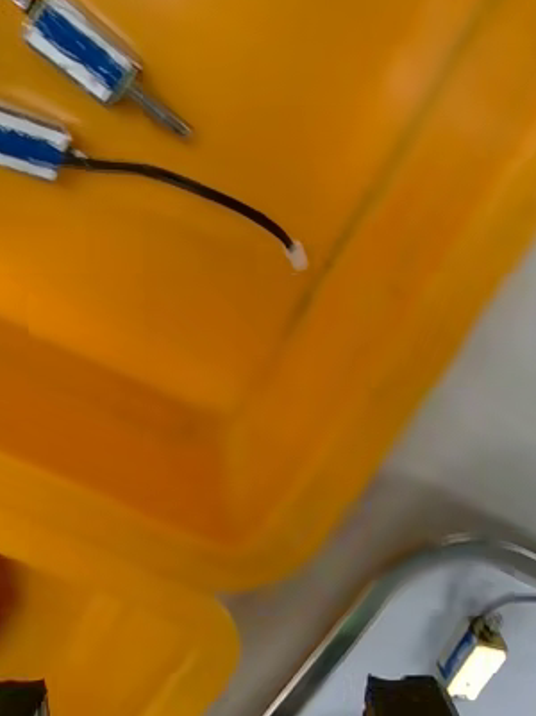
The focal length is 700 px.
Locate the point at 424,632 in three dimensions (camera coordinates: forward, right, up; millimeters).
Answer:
(294, 64, -114)

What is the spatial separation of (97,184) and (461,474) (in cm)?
16.7

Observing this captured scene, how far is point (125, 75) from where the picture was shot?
0.190 m

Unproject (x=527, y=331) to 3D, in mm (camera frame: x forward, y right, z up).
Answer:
(248, 89, 9)

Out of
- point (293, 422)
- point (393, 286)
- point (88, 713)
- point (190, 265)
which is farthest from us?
point (88, 713)

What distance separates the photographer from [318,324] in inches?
8.80

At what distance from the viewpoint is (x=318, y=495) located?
18.7 cm

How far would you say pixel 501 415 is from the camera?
0.260 meters

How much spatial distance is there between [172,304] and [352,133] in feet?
0.255

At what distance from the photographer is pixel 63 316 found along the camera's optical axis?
22.9cm

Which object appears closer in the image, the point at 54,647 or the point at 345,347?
the point at 345,347

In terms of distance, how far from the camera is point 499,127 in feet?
0.559

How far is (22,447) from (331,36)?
0.474 feet

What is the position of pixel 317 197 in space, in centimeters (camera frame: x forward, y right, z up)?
(22.2, 1.5, 5.0)

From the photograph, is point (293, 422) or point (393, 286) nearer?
point (393, 286)

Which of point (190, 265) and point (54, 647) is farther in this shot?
point (54, 647)

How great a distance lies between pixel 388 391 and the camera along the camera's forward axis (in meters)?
0.177

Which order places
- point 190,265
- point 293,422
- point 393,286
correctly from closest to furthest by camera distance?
point 393,286
point 293,422
point 190,265

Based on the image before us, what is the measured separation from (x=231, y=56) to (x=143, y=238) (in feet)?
0.197

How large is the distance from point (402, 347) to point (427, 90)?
88 millimetres

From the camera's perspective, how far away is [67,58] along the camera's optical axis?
0.187 meters

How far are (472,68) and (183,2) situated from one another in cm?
8.4

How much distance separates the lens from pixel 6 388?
200 millimetres
